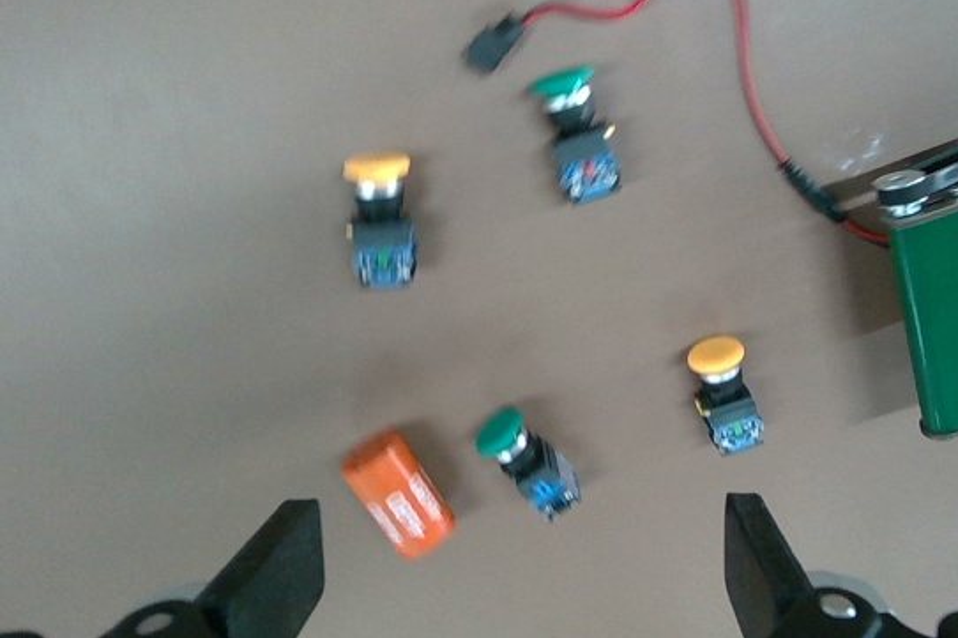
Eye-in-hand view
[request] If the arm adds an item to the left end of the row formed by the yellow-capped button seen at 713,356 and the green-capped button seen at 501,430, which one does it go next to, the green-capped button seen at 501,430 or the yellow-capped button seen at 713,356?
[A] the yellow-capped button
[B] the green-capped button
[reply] B
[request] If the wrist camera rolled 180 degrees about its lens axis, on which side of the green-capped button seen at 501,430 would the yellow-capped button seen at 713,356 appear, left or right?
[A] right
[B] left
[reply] B
